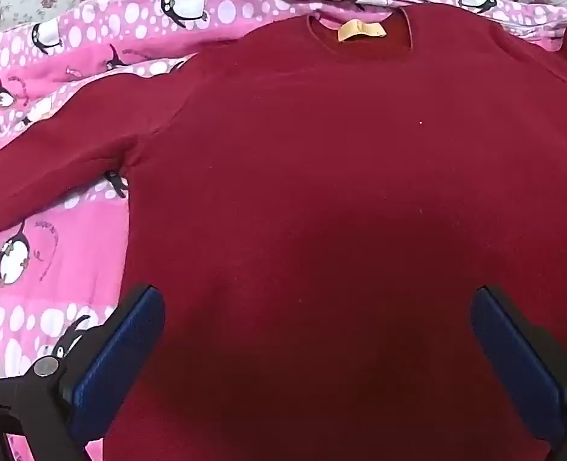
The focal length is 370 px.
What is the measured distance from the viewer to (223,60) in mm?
316

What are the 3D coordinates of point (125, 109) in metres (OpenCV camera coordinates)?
(-0.125, -0.090, 0.261)

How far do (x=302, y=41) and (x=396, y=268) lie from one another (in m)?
0.24

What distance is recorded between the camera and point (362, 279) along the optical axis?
6.38 inches

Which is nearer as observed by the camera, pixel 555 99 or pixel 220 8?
pixel 555 99

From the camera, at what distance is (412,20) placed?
1.008 feet

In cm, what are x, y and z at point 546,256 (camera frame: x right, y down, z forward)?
(12.7, 1.7, 15.0)

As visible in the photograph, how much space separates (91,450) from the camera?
132mm

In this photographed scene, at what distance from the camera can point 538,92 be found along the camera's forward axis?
0.23 m

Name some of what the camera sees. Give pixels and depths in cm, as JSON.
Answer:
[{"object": "red long-sleeved sweater", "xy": [379, 197], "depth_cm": 18.7}]

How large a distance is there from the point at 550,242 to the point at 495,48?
226 mm

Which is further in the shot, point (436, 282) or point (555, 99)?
point (555, 99)

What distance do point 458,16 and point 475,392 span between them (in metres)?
0.35

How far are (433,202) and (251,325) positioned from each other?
10.8 centimetres

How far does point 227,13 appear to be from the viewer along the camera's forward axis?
0.32 m

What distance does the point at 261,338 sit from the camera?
0.499 ft

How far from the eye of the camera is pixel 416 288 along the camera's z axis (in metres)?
0.15

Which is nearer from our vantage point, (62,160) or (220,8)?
(62,160)
